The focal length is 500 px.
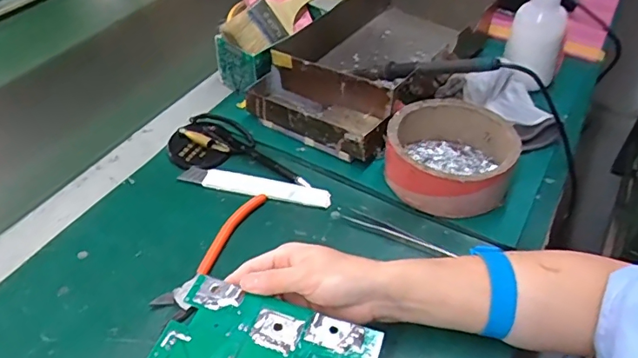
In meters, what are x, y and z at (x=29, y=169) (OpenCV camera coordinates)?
(-0.307, -0.011, 0.534)

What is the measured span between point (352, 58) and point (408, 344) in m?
0.390

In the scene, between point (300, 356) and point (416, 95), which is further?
point (416, 95)

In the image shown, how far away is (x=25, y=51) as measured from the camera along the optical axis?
70.0cm

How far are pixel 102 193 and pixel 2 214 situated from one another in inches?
3.76

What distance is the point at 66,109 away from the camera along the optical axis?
61.4cm

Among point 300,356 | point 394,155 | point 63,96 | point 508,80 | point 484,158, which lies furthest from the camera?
point 63,96

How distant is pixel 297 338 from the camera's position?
33.6 cm

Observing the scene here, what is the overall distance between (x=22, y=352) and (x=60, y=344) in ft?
0.089

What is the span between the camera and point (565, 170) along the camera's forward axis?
514 millimetres

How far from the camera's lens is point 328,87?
1.780ft

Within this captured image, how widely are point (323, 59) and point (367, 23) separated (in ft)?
0.319

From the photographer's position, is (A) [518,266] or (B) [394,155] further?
(B) [394,155]

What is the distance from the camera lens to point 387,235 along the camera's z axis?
45.7cm

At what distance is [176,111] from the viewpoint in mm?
590

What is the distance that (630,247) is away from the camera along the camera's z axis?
1019 millimetres

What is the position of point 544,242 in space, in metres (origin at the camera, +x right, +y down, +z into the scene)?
(0.209, 0.059, 0.465)

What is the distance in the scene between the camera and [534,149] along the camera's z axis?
54.7cm

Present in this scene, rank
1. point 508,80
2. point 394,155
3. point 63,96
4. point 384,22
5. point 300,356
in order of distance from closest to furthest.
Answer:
point 300,356
point 394,155
point 508,80
point 63,96
point 384,22

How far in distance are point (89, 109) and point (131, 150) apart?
12.0 centimetres

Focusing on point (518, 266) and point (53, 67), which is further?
point (53, 67)

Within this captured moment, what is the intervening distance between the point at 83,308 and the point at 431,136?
37.2cm

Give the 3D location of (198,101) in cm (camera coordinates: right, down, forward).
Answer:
(-14.4, -9.3, 60.0)
